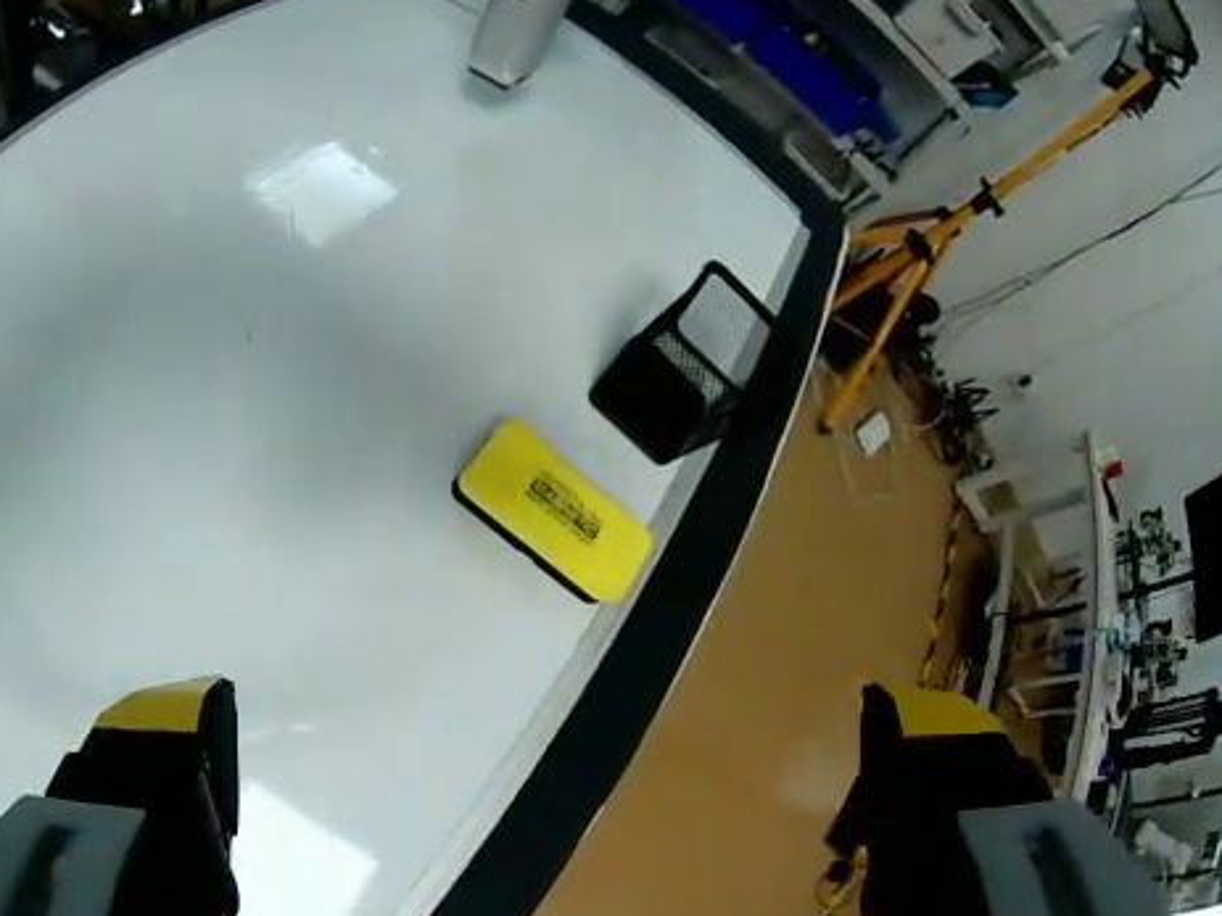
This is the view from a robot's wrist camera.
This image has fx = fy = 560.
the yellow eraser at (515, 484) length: 0.11 m
